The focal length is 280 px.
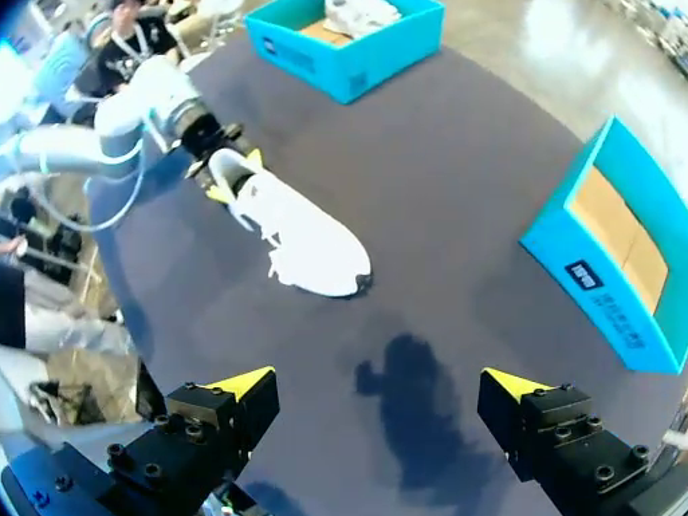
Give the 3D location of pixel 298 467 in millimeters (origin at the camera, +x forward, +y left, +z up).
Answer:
(354, 84, -328)

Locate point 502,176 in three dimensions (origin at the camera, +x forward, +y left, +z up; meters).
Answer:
(0.422, -0.271, 0.147)

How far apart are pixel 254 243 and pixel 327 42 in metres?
0.55

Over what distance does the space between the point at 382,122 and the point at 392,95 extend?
8.0 cm

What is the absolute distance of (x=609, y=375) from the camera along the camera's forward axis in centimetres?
30.2

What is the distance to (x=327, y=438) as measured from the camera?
1.186 ft

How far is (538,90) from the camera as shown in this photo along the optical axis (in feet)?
4.45

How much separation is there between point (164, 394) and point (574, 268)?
0.73 meters

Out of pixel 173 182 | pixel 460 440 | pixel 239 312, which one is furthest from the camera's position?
pixel 173 182

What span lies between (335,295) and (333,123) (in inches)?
12.86

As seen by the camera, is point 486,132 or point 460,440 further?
point 486,132

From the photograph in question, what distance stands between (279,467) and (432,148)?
0.60m

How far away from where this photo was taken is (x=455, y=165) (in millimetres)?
439

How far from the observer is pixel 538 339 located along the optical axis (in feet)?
1.15

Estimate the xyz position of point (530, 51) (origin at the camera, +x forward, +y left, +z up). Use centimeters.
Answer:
(147.1, -144.7, 175.9)

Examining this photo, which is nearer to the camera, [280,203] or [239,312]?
[280,203]

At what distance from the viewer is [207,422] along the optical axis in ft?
0.22

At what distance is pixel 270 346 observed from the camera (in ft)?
1.34

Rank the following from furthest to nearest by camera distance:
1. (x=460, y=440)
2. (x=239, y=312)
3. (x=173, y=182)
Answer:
1. (x=173, y=182)
2. (x=239, y=312)
3. (x=460, y=440)

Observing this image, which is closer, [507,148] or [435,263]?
[435,263]

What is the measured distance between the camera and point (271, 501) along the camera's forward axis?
13.41 inches

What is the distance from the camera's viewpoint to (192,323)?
43.7 cm

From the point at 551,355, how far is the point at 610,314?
0.397 feet
